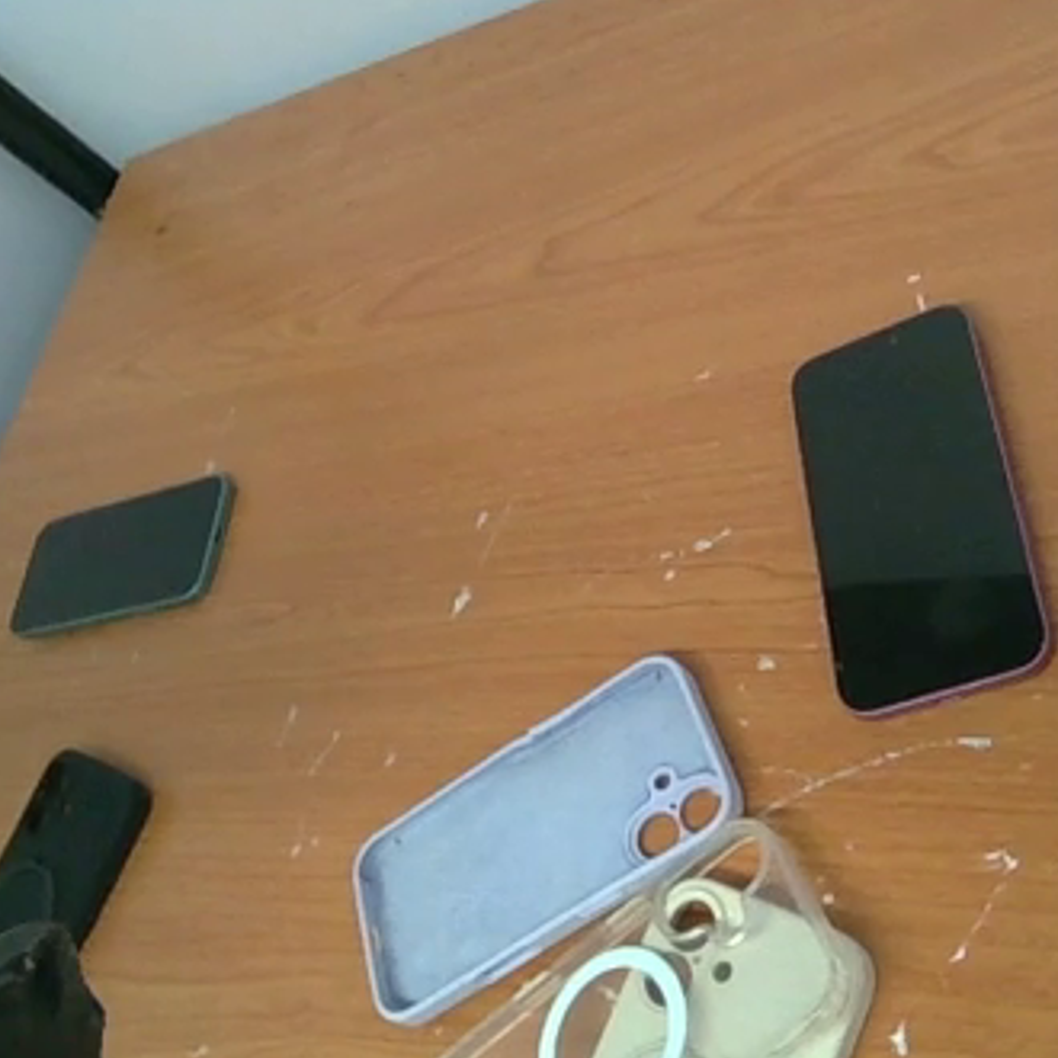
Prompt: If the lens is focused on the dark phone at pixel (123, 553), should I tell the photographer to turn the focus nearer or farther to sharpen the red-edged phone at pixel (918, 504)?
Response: Nearer

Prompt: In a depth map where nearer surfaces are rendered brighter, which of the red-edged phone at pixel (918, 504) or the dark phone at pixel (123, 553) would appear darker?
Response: The dark phone

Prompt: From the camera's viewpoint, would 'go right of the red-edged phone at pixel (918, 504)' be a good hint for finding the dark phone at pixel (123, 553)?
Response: No

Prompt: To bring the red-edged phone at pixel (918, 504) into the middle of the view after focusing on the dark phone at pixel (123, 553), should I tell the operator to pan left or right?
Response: Right

